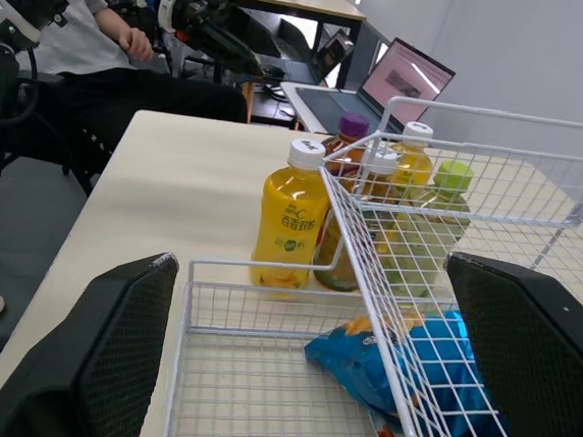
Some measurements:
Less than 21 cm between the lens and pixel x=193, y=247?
no
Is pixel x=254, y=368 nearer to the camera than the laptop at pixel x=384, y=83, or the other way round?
The closer one is pixel x=254, y=368.
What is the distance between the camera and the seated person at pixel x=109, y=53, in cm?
Around 113.1 cm.
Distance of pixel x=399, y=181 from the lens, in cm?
It's roughly 36.2 cm from the lens.
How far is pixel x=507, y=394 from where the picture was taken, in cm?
Depth: 7.7 cm.
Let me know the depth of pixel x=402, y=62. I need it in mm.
Roughly 1186 mm from the viewpoint.
